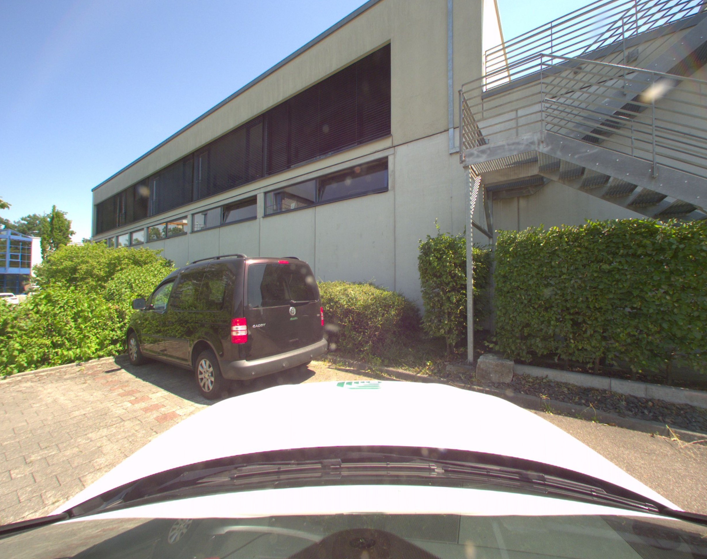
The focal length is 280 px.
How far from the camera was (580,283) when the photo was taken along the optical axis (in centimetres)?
345

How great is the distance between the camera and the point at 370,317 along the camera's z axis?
16.8ft

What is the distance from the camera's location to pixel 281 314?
386 cm

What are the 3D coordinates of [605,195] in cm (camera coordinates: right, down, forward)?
(365, -121, 403)

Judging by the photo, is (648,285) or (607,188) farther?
(607,188)

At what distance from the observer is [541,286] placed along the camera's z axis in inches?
146

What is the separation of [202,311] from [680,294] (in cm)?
562

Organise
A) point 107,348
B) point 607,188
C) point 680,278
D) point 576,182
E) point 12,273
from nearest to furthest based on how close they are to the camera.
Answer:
point 680,278, point 607,188, point 576,182, point 107,348, point 12,273

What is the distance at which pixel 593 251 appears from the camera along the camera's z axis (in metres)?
3.35

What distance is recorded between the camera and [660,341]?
10.1ft

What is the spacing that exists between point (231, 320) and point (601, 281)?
176 inches

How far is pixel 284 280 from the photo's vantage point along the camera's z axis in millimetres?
4554

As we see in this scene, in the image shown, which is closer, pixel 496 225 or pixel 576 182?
pixel 576 182

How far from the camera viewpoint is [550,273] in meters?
3.59

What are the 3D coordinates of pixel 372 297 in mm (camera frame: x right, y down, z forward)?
(344, 338, 5267)

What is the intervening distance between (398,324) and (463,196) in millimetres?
2522

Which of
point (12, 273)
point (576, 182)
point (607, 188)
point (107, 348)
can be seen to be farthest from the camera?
point (12, 273)

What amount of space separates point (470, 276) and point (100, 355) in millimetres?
7051

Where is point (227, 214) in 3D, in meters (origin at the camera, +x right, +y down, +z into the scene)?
(-5.73, -2.91, 12.80)

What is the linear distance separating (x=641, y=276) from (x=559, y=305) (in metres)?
0.82

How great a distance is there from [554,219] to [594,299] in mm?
2769

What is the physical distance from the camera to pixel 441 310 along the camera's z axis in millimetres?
4533

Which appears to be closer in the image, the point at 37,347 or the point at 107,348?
the point at 37,347
